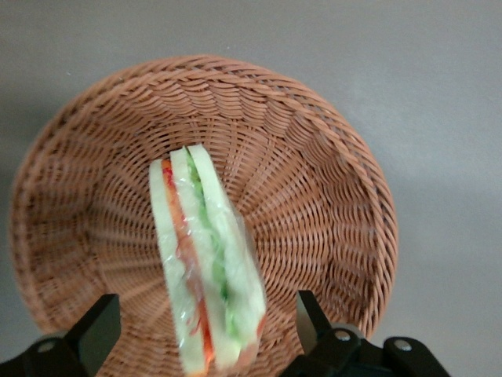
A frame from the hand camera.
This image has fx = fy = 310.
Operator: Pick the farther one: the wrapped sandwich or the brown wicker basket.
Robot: the brown wicker basket
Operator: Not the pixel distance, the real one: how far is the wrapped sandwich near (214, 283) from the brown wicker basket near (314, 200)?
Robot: 12.1 cm
